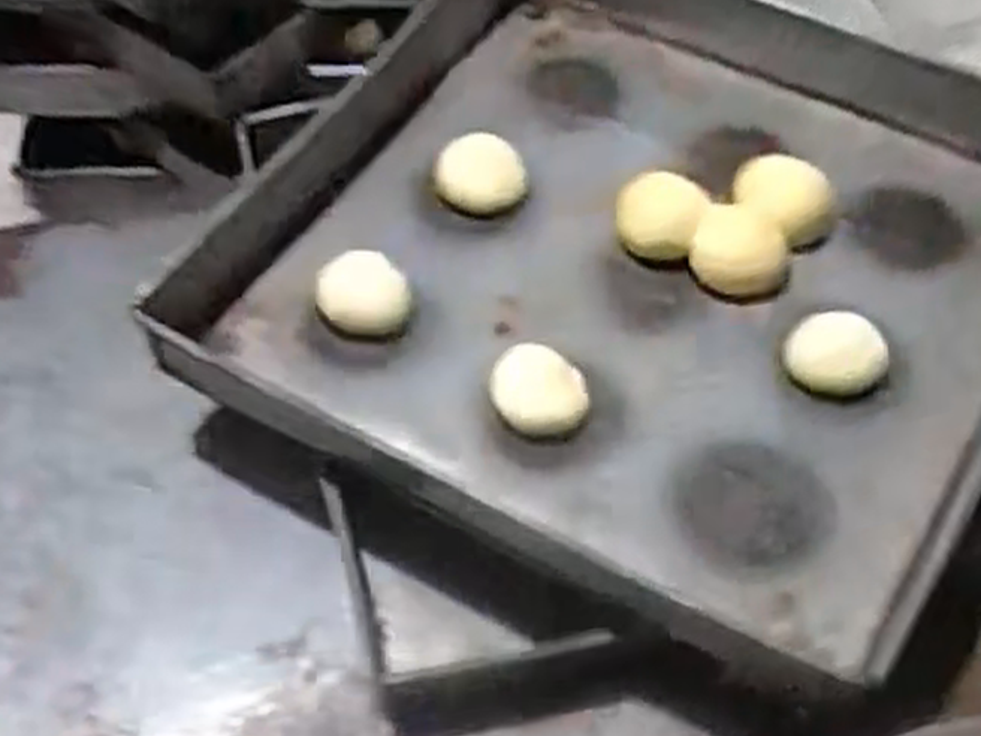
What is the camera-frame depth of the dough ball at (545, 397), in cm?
70.3
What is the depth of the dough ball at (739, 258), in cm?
75.5
